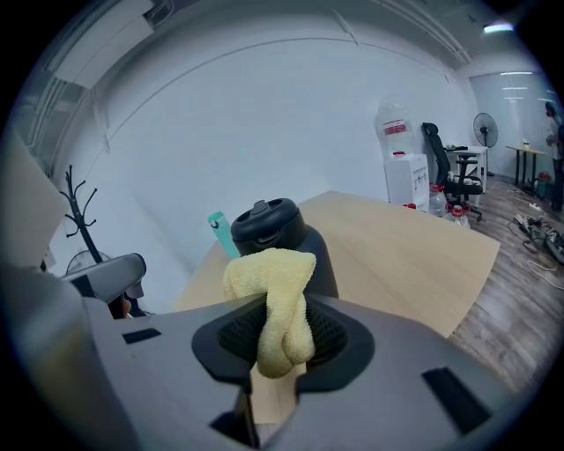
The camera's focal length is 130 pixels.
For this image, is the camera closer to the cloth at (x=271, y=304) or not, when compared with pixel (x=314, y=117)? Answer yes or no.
yes
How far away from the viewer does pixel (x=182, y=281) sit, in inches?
roughly 45.9 in
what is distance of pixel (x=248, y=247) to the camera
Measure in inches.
roughly 5.7 in
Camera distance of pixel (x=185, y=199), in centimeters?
roughly 94.5 cm
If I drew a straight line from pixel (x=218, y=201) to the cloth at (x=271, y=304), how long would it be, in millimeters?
roughly 1060 mm
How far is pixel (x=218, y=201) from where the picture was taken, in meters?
roughly 0.989 m
